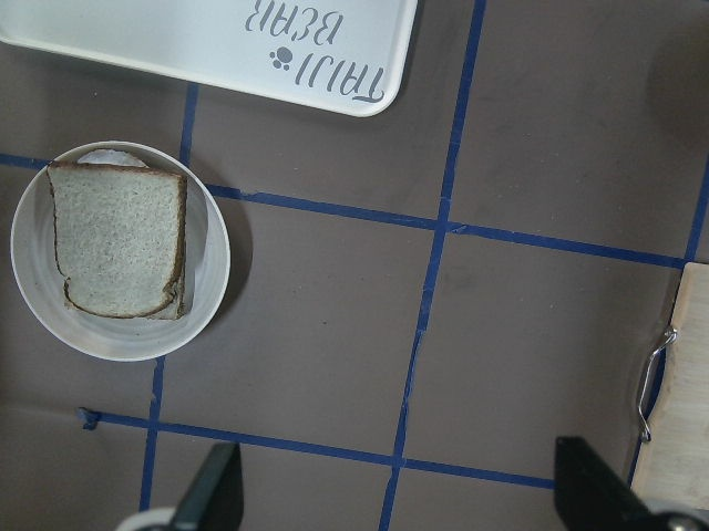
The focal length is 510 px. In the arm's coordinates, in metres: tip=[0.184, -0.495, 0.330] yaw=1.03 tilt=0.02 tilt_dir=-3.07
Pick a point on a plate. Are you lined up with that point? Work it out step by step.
Plate: pixel (122, 340)
Where the gripper would land: (374, 299)
Gap right in the image ≈ -0.244 m
Gap up in the image ≈ -0.036 m
Image right, in the arm's axes = (cos(yaw), sin(yaw)) = (cos(1.03), sin(1.03)) = (0.515, 0.857)
Image up, in the arm's axes = (-sin(yaw), cos(yaw)) = (-0.857, 0.515)
Move = gap right * image right + gap up * image up = -0.244 * (0.515, 0.857) + (-0.036) * (-0.857, 0.515) = (-0.095, -0.228) m
New position = tip + move = (0.184, -0.495) + (-0.095, -0.228) = (0.089, -0.723) m
Distance to move = sqrt((-0.095)^2 + (-0.228)^2) = 0.247 m
Lined up (within 0.02 m)? 0.247 >= 0.02, so no
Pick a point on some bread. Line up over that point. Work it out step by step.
Bread: pixel (119, 215)
Where the gripper would land: (374, 299)
Gap right in the image ≈ -0.222 m
Gap up in the image ≈ 0.084 m
Image right, in the arm's axes = (cos(yaw), sin(yaw)) = (cos(1.03), sin(1.03)) = (0.515, 0.857)
Image up, in the arm's axes = (-sin(yaw), cos(yaw)) = (-0.857, 0.515)
Move = gap right * image right + gap up * image up = -0.222 * (0.515, 0.857) + 0.084 * (-0.857, 0.515) = (-0.186, -0.147) m
New position = tip + move = (0.184, -0.495) + (-0.186, -0.147) = (-0.002, -0.642) m
Distance to move = sqrt((-0.186)^2 + (-0.147)^2) = 0.237 m
Lined up before the move (within 0.02 m)? 0.237 >= 0.02, so no
